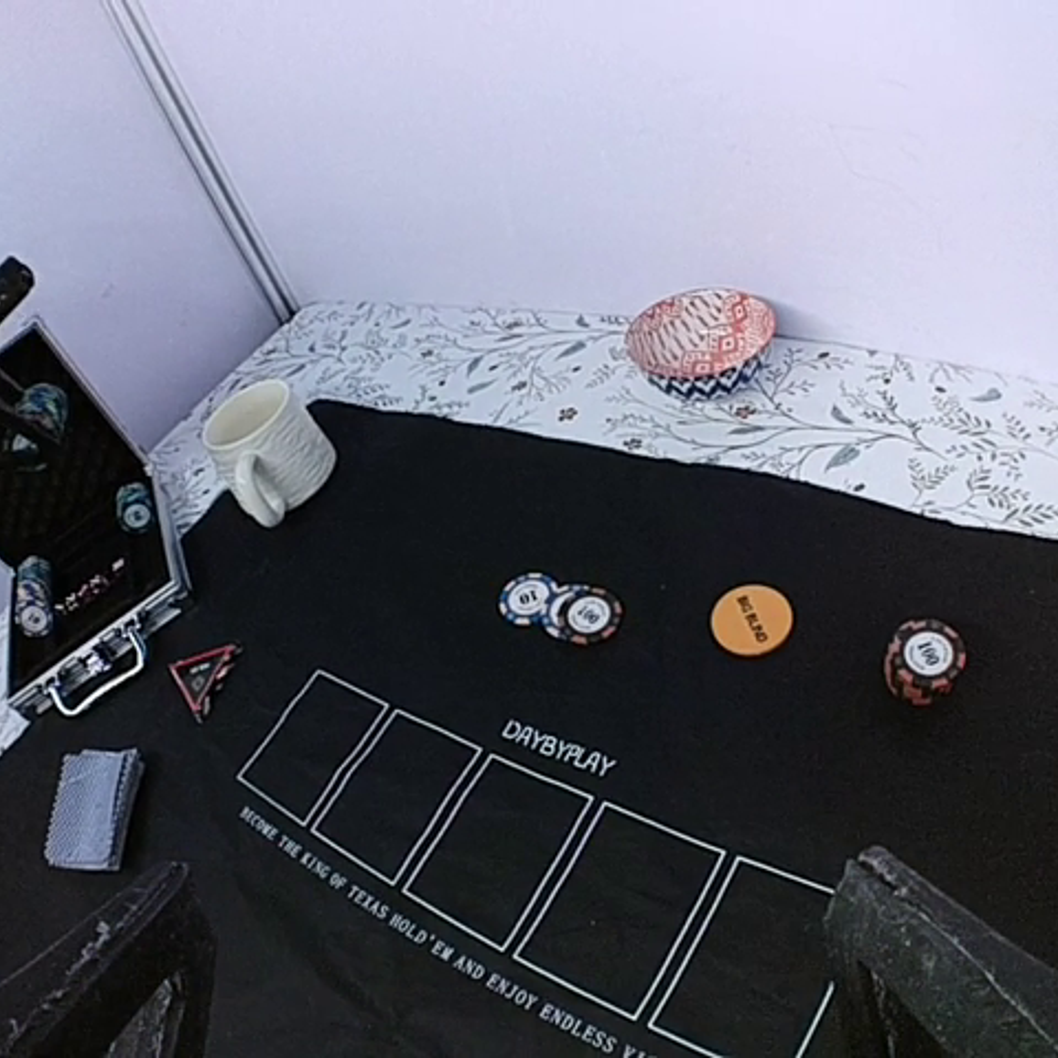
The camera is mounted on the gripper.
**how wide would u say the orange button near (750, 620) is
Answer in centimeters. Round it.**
Roughly 5 cm

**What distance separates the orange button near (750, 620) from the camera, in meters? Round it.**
Roughly 0.42 m

